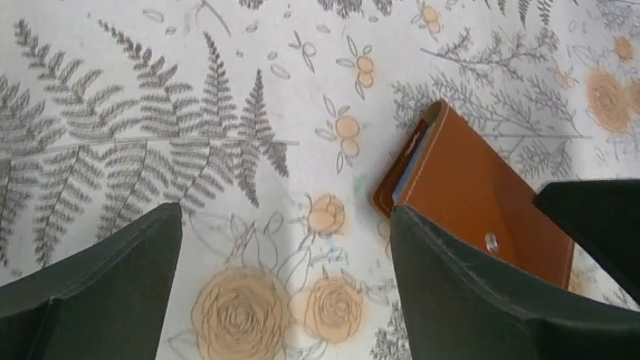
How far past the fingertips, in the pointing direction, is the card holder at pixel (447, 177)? 2.0 in.
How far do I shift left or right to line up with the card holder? 2.8 in right.
